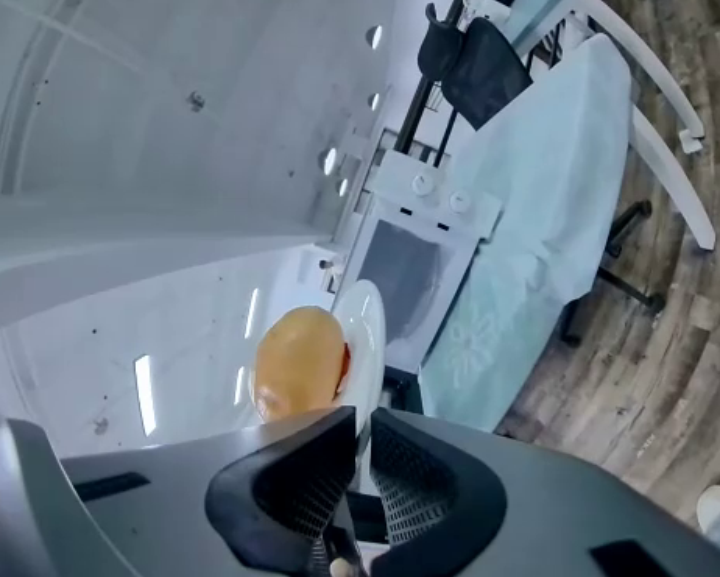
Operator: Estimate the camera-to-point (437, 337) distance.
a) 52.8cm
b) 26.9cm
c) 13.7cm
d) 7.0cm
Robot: a)
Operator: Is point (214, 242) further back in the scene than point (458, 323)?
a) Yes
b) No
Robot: a)
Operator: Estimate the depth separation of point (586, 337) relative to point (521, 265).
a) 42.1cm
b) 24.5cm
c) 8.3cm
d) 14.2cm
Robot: a)
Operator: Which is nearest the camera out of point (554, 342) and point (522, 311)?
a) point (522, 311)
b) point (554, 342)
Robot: a)
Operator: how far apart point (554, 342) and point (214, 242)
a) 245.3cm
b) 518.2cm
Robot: a)
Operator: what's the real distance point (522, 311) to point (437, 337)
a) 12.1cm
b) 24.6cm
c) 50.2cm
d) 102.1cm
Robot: b)
